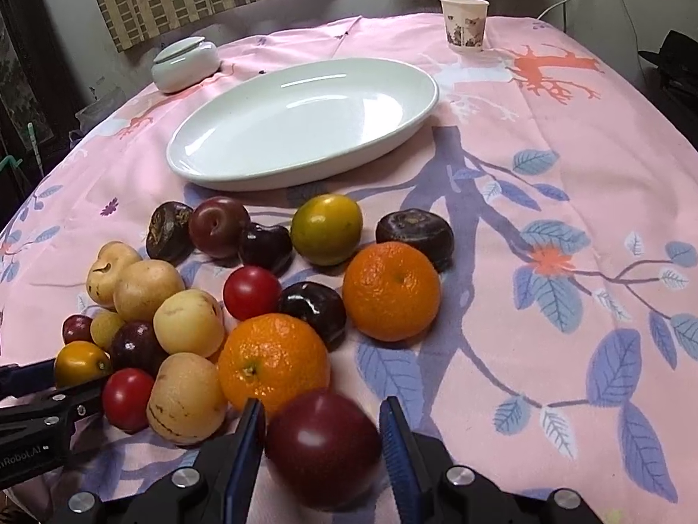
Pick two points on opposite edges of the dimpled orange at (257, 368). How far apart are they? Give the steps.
True size: about 4.5 cm
Edge pixels: (221, 388), (319, 336)
Size in the image = sqrt((319 - 221)^2 + (388 - 336)^2) = 111 px
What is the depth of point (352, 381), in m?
0.163
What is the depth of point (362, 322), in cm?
15.8
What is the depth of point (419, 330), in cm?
16.0
